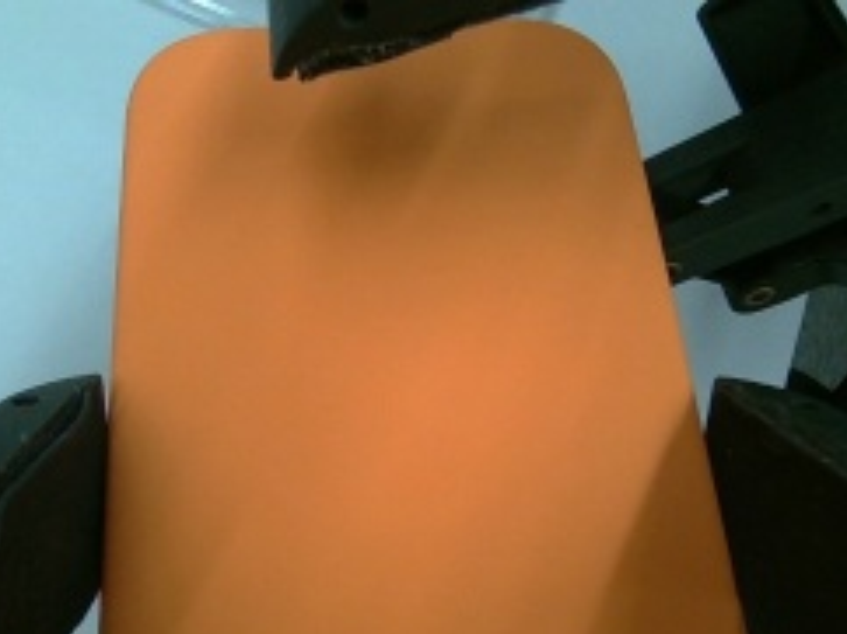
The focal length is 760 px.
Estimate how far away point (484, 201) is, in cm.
9.8
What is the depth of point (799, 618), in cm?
7.6
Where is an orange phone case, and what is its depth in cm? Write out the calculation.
Position in the image: (404, 460)
Endpoints: (113, 430), (698, 430)
Size in pixels = 698 − 113 = 585 px
Actual size ≈ 6.8 cm
Depth = focal length × actual size / size in pixels = 760 × 6.8 / 585 = 8.8 cm
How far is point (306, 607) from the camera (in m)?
0.08
